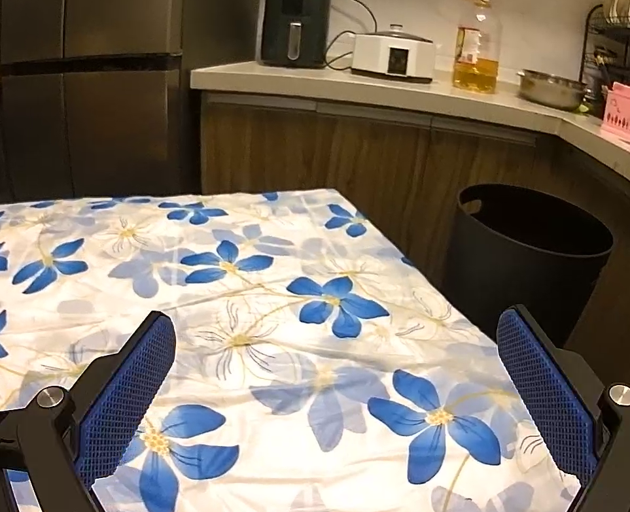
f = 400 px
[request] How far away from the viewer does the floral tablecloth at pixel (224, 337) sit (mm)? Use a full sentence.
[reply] The floral tablecloth at pixel (224, 337) sits 332 mm from the camera.
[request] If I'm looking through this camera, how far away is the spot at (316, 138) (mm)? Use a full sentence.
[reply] From the viewpoint of this photo, the spot at (316, 138) is 986 mm away.
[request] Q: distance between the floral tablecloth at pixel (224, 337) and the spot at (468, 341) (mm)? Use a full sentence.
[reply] The Euclidean distance from the floral tablecloth at pixel (224, 337) to the spot at (468, 341) measures 229 mm.
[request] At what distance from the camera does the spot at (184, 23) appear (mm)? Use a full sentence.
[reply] The distance from the camera to the spot at (184, 23) is 829 mm.
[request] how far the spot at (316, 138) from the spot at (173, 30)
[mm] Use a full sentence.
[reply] The segment joining the spot at (316, 138) and the spot at (173, 30) has a length of 456 mm.
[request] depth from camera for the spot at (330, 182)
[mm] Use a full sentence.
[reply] The camera is separated from the spot at (330, 182) by 1036 mm.
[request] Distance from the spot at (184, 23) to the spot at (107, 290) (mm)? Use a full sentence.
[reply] The Euclidean distance from the spot at (107, 290) to the spot at (184, 23) measures 772 mm.
